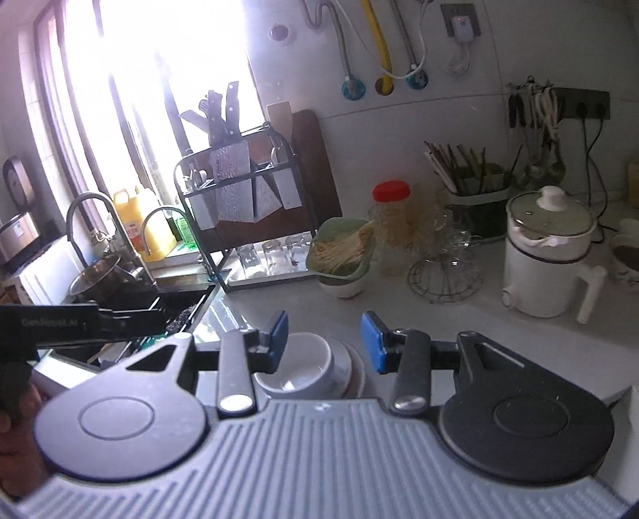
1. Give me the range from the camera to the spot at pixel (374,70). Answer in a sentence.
The distance from the camera to the spot at pixel (374,70) is 594 millimetres.
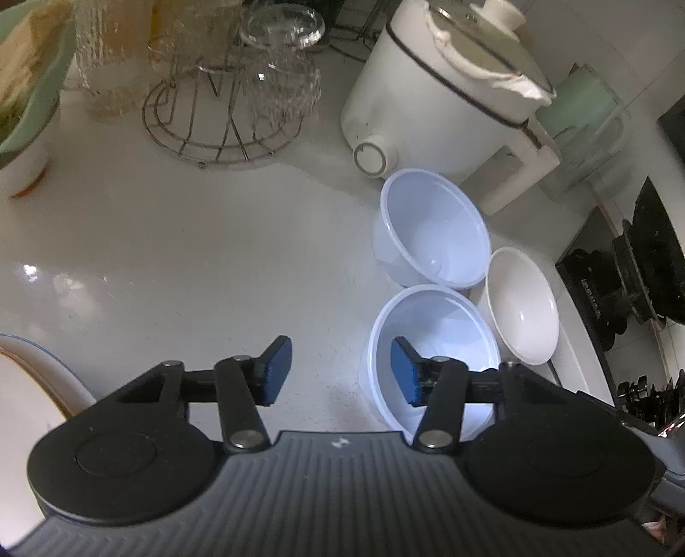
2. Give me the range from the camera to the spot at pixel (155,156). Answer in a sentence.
The distance from the camera to the spot at pixel (155,156) is 238 millimetres.
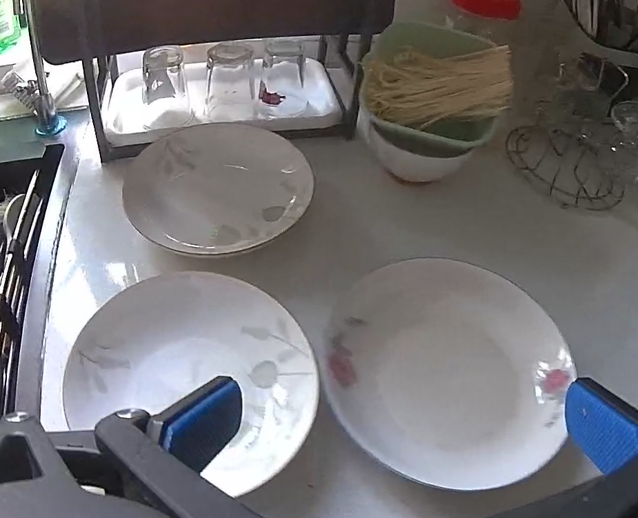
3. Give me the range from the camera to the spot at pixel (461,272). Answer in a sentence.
The distance from the camera to the spot at pixel (461,272) is 439 millimetres.
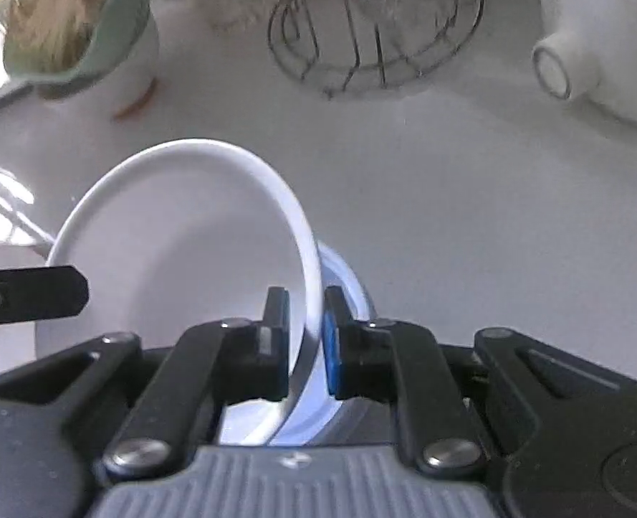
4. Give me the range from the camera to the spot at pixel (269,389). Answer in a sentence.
The distance from the camera to the spot at pixel (269,389) is 95 millimetres.
